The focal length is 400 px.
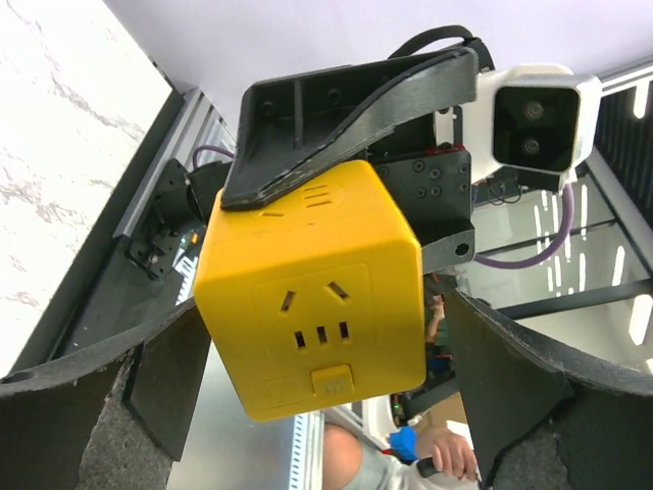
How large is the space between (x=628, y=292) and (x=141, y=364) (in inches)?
173.43

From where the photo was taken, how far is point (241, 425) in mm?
617

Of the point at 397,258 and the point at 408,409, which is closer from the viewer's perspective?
the point at 397,258

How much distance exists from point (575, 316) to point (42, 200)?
431.8cm

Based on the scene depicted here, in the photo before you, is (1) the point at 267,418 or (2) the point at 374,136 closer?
(1) the point at 267,418

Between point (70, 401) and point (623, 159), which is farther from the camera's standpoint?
point (623, 159)

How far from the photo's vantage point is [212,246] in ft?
0.362

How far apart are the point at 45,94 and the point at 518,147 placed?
1.682ft

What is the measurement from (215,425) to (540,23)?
2.718 feet

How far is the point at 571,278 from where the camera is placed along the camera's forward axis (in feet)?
12.836

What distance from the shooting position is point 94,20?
1.825ft

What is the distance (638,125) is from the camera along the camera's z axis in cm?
323.6

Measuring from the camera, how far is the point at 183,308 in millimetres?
119

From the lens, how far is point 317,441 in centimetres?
81.8

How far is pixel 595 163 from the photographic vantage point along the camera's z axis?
12.741 ft

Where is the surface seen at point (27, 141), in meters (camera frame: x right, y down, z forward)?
(-0.327, -0.112, 0.423)

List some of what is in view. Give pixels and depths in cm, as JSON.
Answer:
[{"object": "cube", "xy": [311, 296], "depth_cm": 10.3}]

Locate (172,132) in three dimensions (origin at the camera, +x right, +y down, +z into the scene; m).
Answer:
(-0.265, -0.190, 0.661)
